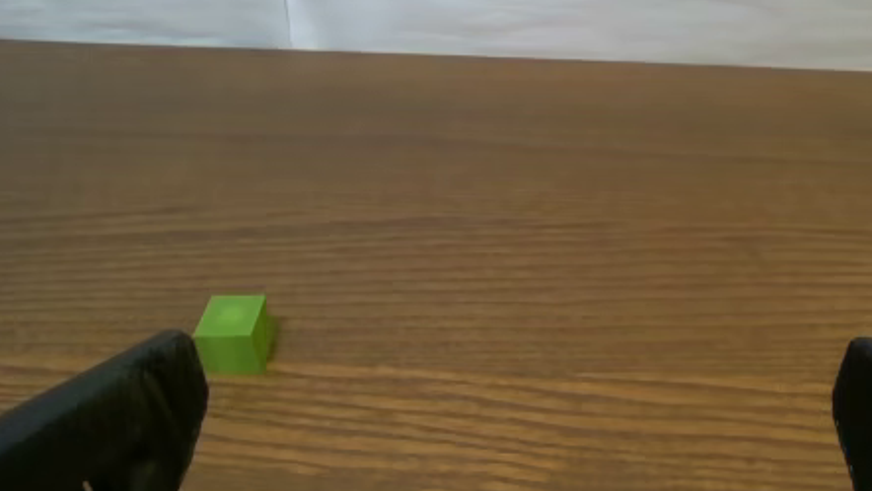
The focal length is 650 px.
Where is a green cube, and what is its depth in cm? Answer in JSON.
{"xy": [235, 334], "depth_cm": 29.6}
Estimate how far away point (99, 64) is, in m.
0.601
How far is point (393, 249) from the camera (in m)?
0.387
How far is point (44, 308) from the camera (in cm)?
33.8
